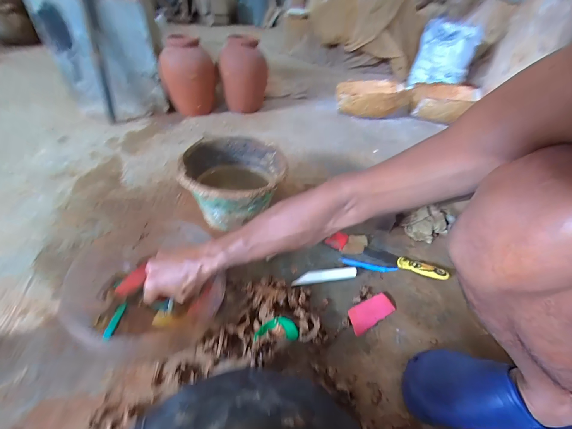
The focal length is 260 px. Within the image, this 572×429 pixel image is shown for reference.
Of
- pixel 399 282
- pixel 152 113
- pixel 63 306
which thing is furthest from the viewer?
pixel 152 113

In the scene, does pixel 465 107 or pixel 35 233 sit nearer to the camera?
pixel 35 233

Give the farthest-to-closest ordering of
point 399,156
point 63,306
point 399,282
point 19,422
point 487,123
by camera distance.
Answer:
point 399,282
point 63,306
point 19,422
point 399,156
point 487,123

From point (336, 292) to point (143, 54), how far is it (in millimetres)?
1225

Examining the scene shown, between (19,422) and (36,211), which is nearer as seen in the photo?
(19,422)

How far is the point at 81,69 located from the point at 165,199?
69.4 cm

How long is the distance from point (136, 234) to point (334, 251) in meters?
0.45

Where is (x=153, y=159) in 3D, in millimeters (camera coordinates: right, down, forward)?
(-506, -208, 1004)

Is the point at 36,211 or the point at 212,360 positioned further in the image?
the point at 36,211

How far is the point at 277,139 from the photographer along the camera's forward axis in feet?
3.96

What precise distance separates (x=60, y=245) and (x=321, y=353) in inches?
25.14

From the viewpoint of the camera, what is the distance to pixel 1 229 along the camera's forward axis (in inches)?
25.59

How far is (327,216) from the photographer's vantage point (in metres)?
0.38

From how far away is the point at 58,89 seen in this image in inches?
46.48

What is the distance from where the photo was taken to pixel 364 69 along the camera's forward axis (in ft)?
6.51

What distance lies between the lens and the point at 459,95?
1.35m

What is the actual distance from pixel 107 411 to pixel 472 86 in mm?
1815

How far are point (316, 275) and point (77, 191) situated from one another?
0.70 metres

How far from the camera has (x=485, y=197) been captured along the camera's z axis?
0.657 ft

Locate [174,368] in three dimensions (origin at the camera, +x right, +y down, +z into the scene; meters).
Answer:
(-0.185, 0.255, 0.438)

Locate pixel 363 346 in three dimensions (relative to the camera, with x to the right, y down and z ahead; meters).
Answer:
(0.145, 0.249, 0.497)

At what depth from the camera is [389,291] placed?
1.915 ft

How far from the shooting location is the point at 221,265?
0.40 m
